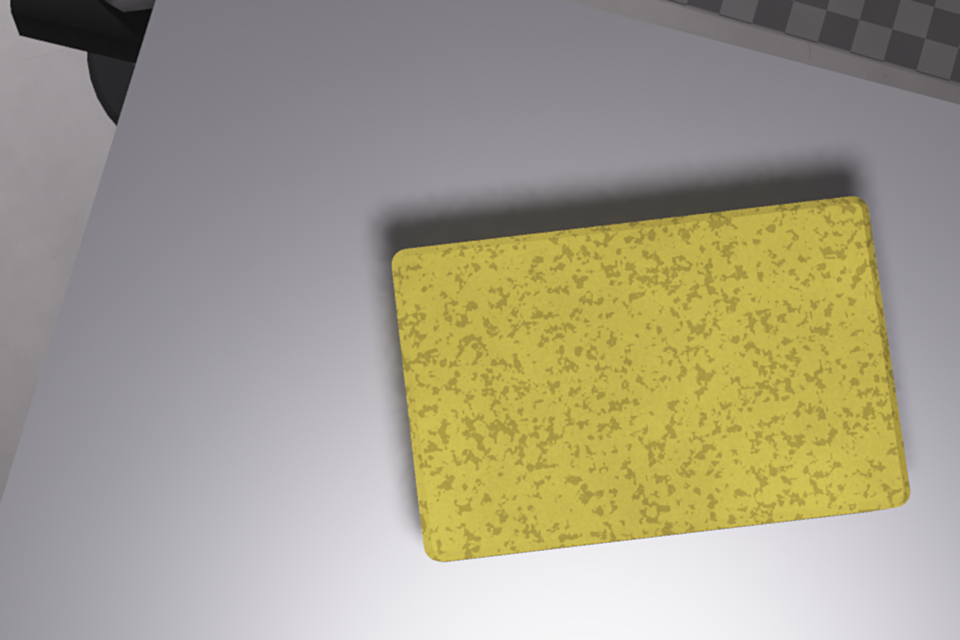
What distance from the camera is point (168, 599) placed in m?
0.448

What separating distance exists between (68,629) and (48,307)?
1.796 feet

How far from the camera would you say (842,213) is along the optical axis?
42.3cm

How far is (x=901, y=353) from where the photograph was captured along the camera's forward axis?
0.454 metres

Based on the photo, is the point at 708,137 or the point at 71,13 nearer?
the point at 708,137

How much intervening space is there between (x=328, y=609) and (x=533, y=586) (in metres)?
0.049

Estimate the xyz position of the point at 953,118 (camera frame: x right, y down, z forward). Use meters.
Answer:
(0.117, -0.050, 0.461)

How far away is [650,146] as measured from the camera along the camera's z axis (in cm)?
46.1

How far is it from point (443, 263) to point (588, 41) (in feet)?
0.259

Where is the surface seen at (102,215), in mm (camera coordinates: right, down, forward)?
(-93, -26, 461)

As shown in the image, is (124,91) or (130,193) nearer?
(130,193)

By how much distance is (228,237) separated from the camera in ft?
1.508

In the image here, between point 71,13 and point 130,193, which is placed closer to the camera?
point 130,193

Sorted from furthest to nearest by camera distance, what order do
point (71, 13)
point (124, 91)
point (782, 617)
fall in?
1. point (124, 91)
2. point (71, 13)
3. point (782, 617)

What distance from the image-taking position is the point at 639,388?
0.419m

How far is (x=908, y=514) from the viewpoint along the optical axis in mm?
448

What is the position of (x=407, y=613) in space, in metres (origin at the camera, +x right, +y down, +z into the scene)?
(-0.017, 0.070, 0.447)

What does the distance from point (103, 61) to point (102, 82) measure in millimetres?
11

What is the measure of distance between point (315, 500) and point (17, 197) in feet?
1.899

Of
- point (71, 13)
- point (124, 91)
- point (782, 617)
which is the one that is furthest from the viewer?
point (124, 91)

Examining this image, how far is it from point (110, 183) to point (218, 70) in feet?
0.127

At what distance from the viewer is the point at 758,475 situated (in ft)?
1.363

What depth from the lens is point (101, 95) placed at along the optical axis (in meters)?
0.954
